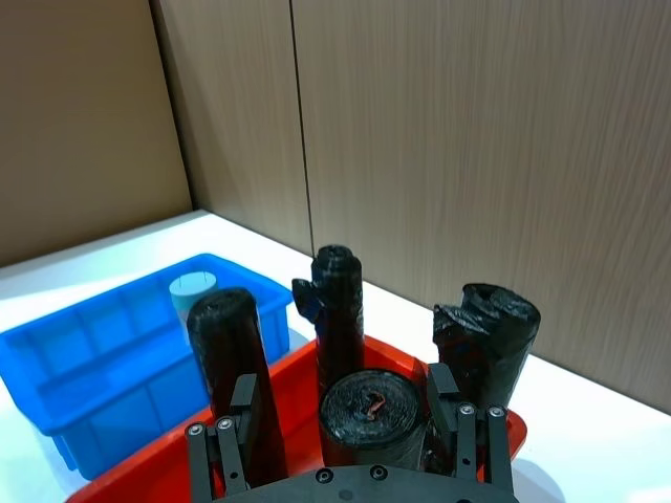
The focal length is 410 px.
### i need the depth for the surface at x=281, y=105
24.0 in

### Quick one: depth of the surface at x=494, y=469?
4.6 in

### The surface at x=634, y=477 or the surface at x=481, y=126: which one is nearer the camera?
The surface at x=634, y=477

